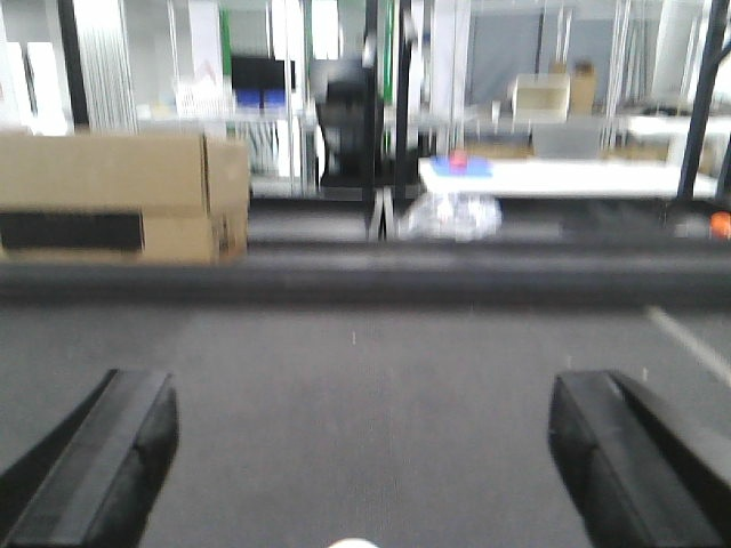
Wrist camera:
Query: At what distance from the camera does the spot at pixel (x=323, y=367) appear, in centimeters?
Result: Maybe 79.1 cm.
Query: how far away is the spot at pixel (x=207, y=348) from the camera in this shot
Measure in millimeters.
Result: Roughly 839 mm.
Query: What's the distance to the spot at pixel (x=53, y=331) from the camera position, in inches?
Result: 35.1 in, roughly.
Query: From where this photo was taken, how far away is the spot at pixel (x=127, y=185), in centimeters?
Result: It's 96.0 cm away.
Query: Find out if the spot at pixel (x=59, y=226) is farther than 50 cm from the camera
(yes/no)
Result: Yes
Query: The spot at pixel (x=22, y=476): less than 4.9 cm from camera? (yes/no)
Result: No
